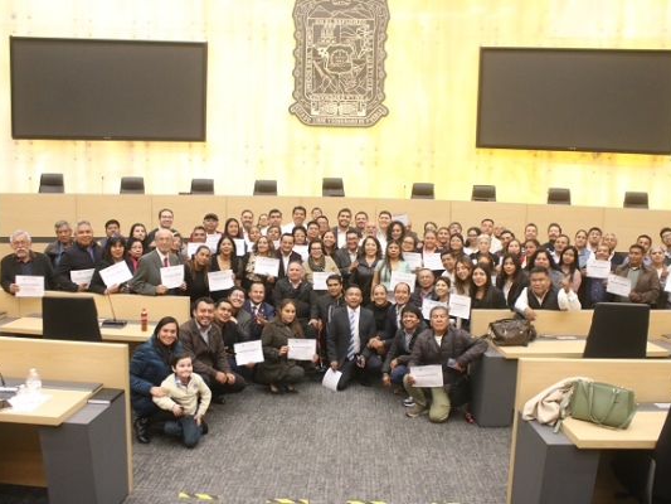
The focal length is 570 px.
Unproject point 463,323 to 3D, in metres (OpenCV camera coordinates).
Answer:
(1.41, 0.78, 6.26)

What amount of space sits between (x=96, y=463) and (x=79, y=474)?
11 cm

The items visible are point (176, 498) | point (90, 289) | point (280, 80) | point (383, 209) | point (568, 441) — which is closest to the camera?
point (568, 441)

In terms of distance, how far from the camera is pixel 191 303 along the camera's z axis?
6.81 metres

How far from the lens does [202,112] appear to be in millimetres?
12208

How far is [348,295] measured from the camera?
634 cm

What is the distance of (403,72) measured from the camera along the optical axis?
12256 millimetres

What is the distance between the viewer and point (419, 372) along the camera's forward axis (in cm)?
542

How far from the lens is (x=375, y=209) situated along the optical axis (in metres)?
10.5

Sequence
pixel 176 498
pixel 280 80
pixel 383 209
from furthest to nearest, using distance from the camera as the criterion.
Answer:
pixel 280 80 > pixel 383 209 > pixel 176 498

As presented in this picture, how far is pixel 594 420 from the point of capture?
3.37 m

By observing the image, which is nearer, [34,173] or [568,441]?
[568,441]

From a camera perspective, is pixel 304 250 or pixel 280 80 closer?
pixel 304 250

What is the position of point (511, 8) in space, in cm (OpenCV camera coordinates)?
(370, -511, 1197)

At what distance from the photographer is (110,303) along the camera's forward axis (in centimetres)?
592

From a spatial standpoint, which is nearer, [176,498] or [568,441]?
[568,441]

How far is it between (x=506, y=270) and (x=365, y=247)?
5.95 ft

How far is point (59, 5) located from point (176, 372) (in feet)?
34.6

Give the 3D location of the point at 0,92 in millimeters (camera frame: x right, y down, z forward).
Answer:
(-7090, -3373, 12363)

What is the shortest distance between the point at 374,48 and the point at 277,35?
208 centimetres

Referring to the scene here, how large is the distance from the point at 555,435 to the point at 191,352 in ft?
11.1

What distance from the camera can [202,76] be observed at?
12114 mm

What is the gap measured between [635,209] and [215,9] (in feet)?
30.4
